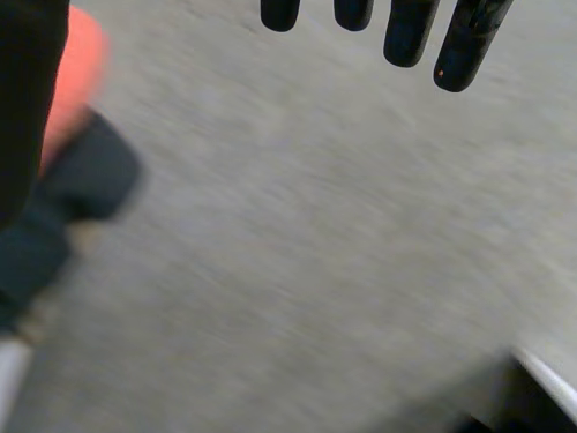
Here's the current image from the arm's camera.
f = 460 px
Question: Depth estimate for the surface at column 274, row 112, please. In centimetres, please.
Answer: 68.2 cm

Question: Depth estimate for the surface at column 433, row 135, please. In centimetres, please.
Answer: 76.0 cm

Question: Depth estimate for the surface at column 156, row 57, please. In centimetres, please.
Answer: 60.6 cm

